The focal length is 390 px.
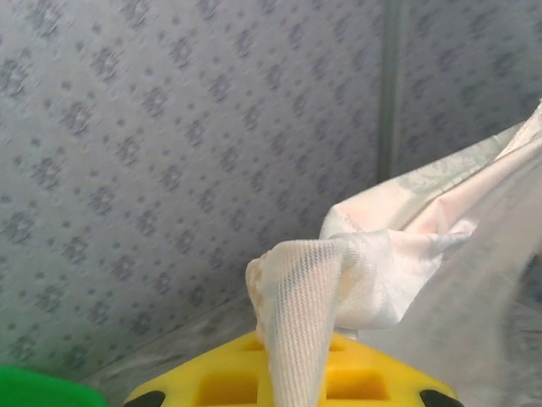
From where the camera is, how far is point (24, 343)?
2.007 ft

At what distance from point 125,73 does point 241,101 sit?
0.206 meters

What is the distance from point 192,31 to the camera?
606mm

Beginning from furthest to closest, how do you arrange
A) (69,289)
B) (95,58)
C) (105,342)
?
(105,342), (69,289), (95,58)

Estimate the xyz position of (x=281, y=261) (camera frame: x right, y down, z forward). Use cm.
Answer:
(0.2, 1.1, 7.1)

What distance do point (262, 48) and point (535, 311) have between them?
0.703 metres

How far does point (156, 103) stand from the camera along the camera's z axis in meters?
0.612

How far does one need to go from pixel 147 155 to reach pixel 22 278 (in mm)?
256

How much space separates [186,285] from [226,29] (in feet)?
1.545

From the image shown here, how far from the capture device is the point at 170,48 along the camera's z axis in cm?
59.5

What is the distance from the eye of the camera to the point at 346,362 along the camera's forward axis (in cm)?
7.2

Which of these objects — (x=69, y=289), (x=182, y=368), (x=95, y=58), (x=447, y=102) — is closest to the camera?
(x=182, y=368)

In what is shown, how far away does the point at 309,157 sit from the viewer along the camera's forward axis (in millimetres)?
847

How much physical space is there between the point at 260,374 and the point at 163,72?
0.603 m

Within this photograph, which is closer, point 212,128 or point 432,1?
point 212,128

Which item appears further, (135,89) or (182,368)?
(135,89)

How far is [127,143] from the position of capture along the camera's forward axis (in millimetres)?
606

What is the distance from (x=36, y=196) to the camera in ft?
1.818

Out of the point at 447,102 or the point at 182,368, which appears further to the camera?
the point at 447,102

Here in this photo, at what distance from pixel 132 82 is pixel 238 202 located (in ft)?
0.973

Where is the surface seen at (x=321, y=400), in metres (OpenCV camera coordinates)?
(0.008, 0.031, 0.061)

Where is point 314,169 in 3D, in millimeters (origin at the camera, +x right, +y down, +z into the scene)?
(97, -77, 871)

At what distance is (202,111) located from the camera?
26.05 inches
